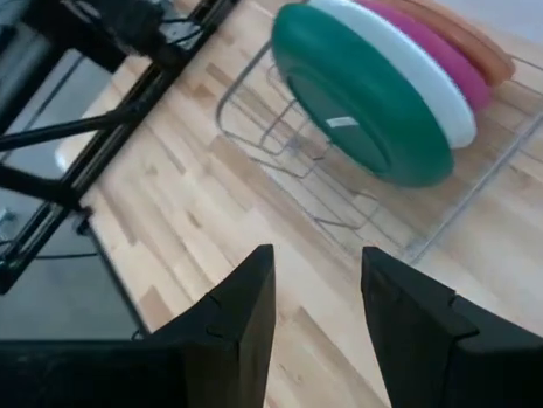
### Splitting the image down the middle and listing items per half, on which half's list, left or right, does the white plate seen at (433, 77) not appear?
left

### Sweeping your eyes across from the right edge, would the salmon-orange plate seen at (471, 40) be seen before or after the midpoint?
before

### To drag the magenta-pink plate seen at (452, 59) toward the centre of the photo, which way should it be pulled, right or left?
left

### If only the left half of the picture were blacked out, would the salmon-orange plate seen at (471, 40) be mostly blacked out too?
no

